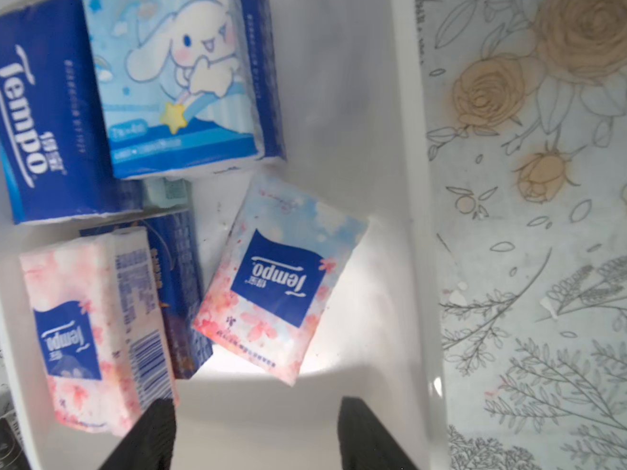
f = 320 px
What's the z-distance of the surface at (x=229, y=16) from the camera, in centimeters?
Approximately 9.2 cm.

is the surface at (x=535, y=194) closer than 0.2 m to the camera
Yep.

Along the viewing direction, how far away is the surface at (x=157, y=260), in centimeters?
Approximately 13.3 cm.

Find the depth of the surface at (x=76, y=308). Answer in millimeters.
Approximately 105 mm.

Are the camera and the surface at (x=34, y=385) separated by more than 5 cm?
Yep.

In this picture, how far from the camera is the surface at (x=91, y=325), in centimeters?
Approximately 10.4 cm.

